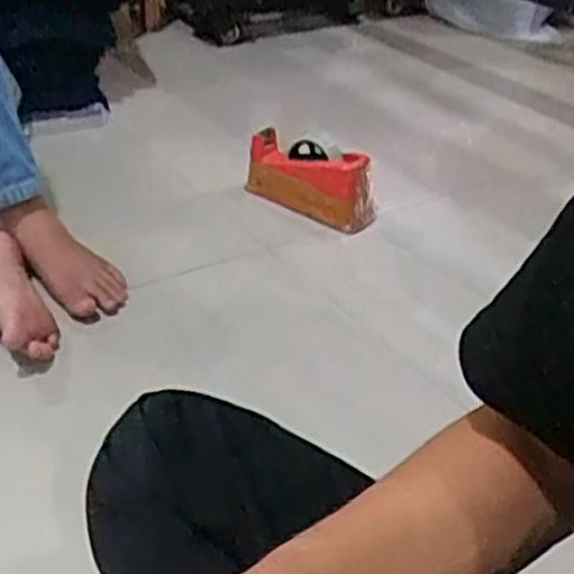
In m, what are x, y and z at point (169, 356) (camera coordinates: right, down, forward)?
(-0.137, 0.081, 0.967)

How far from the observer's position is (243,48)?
1.810 meters

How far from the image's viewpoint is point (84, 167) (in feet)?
4.515

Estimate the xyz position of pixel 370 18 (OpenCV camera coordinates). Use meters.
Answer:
(0.202, -0.651, 2.006)

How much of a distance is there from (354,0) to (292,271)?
3.549 feet

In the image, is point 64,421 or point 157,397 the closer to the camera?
point 157,397

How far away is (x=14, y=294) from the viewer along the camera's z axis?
934 mm

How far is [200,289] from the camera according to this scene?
3.428ft

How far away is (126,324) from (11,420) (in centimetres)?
18.3

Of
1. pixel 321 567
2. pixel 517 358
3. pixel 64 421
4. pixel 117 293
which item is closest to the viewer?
pixel 321 567

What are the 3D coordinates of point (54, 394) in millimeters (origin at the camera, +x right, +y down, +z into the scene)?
(-249, 115, 894)

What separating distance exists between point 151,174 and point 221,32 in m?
0.501

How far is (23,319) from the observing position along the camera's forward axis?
0.902m

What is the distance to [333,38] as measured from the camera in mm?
1923

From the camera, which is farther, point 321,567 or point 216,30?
point 216,30

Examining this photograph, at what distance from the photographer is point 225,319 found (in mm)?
1017

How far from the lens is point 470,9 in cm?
188.4

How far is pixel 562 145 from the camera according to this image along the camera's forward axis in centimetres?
201.4

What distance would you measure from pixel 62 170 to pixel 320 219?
17.56 inches

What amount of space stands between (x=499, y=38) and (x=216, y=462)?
1.602 metres

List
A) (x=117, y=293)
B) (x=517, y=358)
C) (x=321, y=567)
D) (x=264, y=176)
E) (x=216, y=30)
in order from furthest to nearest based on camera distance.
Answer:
(x=216, y=30) > (x=264, y=176) > (x=117, y=293) > (x=517, y=358) > (x=321, y=567)

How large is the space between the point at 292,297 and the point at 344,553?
696 millimetres
